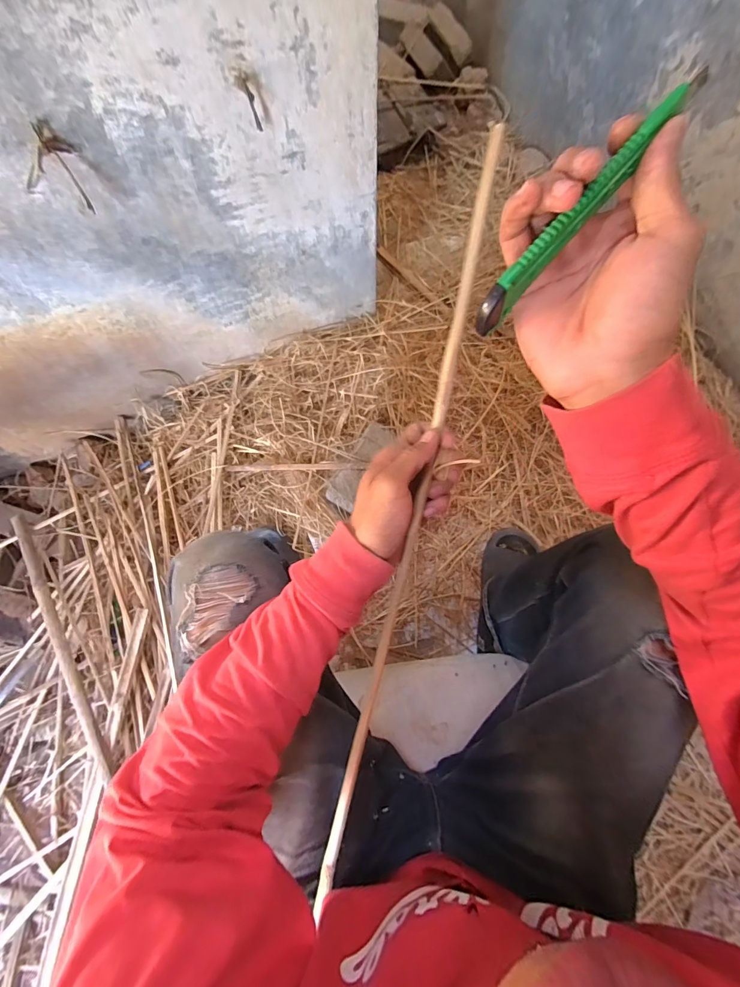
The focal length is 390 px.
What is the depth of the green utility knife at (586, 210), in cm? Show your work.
Edges: (706, 66), (475, 329)
Physical size across the view ≈ 18.8 cm
Size in pixels = √((706 - 475)² + (329 - 66)²) = 350 px
Depth = focal length · physical size / size in pixels = 390 · 18.8 / 350 = 20.9 cm
